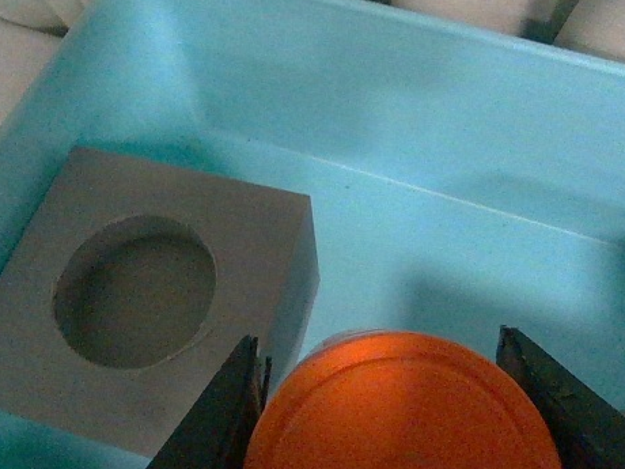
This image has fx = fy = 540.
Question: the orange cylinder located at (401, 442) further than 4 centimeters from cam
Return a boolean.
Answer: true

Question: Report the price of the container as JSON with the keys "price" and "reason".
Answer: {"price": null, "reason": "The price can't be told from the photo."}

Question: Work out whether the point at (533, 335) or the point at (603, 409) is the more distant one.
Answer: the point at (533, 335)

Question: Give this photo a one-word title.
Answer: Grasp

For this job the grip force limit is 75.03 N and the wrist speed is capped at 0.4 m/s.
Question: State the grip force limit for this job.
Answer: 75.03 N

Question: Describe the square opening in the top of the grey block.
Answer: The opening in the top of the grey block is round, not square.

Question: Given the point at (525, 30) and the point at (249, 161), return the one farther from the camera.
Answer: the point at (249, 161)

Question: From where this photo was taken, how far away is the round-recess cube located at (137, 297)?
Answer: 17.4 centimeters

